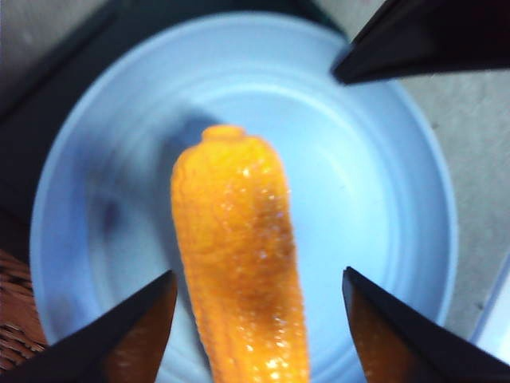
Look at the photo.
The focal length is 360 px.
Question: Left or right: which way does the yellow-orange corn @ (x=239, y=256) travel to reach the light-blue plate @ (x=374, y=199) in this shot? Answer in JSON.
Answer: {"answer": "right"}

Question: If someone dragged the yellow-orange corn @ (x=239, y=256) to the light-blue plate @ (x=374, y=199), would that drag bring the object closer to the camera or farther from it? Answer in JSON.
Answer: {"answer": "farther"}

